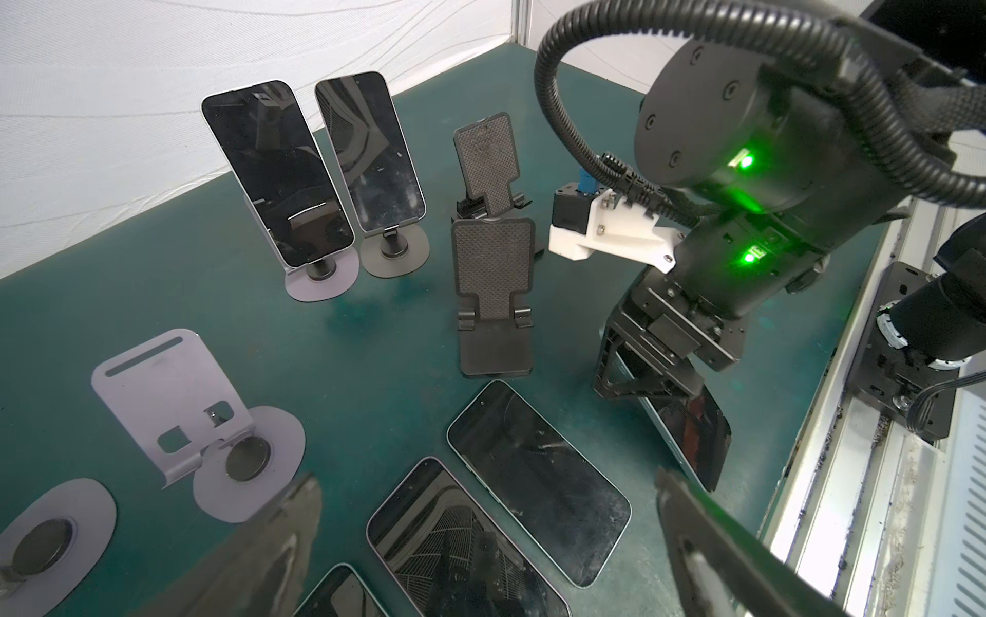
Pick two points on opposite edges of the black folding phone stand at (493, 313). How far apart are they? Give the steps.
Physical size: about 13.8 cm
Opposite edges: (493, 219), (493, 374)
Apparent size = 374 - 219 = 155 px
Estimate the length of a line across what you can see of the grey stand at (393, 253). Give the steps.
Physical size: about 8.1 cm
Opposite edges: (362, 263), (428, 242)
Apparent size = sqrt((428 - 362)^2 + (263 - 242)^2) = 69 px
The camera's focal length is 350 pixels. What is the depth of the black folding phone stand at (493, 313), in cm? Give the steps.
Distance = focal length * physical size / apparent size = 350 * 13.8 / 155 = 31.2 cm
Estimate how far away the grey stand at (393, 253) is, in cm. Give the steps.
Distance = focal length * physical size / apparent size = 350 * 8.1 / 69 = 41.1 cm
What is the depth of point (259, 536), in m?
0.069
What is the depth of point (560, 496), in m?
0.272
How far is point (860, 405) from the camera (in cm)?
31.3
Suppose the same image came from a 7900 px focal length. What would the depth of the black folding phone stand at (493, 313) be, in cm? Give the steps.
Distance = focal length * physical size / apparent size = 7900 * 13.8 / 155 = 703.4 cm
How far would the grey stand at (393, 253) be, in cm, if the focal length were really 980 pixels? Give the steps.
Distance = focal length * physical size / apparent size = 980 * 8.1 / 69 = 115.0 cm
